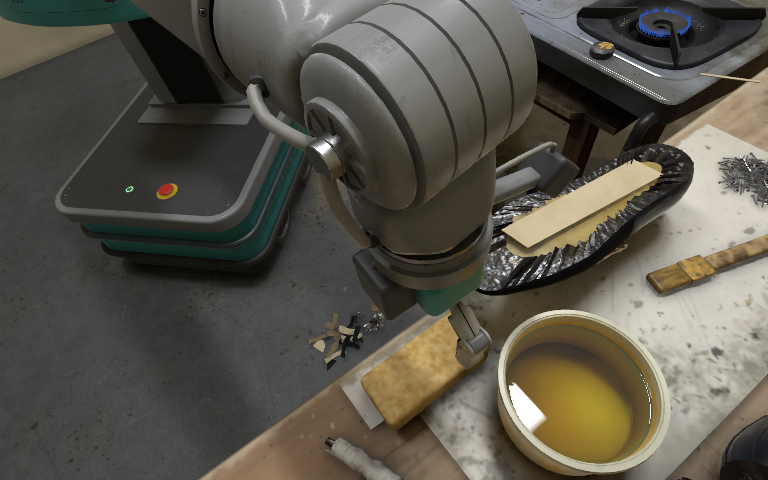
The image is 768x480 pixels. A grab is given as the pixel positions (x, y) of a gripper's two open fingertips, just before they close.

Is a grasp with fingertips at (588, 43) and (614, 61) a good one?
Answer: Yes

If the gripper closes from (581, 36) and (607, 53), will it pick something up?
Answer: No

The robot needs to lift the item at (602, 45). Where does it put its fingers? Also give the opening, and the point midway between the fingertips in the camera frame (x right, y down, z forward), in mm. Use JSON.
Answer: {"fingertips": [[578, 47], [624, 58]], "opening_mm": 69, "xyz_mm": [330, -284, 641]}

